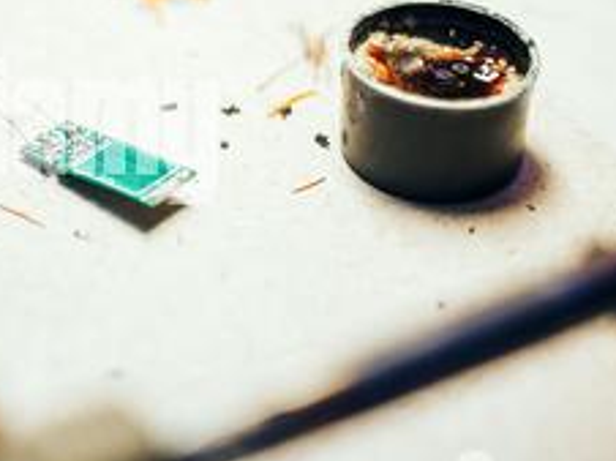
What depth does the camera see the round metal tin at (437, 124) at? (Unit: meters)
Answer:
Around 0.366 meters.
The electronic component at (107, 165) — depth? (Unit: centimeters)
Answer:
Around 38.2 centimeters.
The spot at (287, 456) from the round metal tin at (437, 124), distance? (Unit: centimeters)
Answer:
Around 7.1 centimeters.
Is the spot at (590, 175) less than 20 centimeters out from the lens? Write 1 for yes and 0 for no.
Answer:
0
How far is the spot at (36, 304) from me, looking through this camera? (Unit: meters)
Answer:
Around 0.359 meters.
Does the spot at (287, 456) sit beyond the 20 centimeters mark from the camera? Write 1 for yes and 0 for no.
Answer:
1
